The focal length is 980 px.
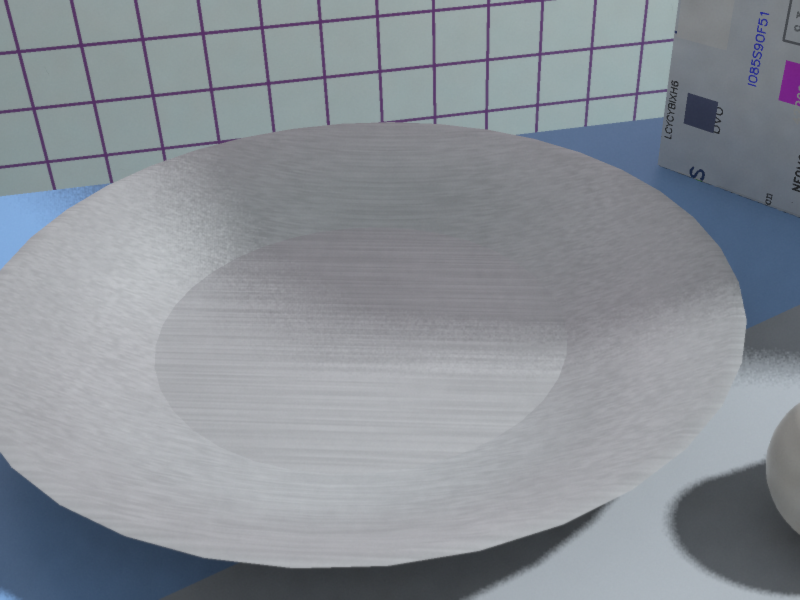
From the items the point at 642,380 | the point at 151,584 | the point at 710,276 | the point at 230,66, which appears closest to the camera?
the point at 151,584

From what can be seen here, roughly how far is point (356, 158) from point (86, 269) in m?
0.100

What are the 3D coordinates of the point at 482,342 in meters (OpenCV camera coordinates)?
(0.022, 0.012, 0.266)

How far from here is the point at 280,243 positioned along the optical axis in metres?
0.312

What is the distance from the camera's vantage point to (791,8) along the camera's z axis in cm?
29.9

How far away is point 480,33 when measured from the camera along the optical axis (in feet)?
1.879

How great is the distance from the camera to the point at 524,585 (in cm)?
20.3

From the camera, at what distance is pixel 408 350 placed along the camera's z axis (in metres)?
0.264

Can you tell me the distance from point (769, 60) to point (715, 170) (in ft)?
0.147

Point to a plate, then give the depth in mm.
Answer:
[361,344], 267 mm

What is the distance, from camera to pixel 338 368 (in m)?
0.258

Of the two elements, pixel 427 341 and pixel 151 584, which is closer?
pixel 151 584

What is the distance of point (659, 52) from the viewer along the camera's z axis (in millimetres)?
603

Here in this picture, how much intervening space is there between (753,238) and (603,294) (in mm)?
74

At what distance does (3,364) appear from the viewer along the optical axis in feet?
0.783

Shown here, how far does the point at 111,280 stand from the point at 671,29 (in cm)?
43.0

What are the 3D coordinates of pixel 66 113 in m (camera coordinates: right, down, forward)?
(-0.187, -0.104, 0.549)

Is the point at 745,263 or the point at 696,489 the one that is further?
the point at 745,263
